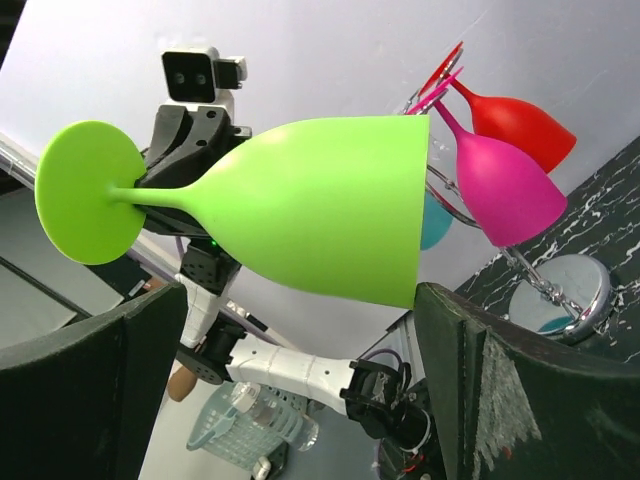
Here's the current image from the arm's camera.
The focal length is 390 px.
- distance camera pixel 435,439
Roughly is fine.
- approximately 0.56 m
- Let me know the depth of pixel 144,334. Roughly is fine.
- approximately 0.11 m
- Which sits closer to the camera, pixel 263,26 or pixel 257,312, in this frame?
- pixel 263,26
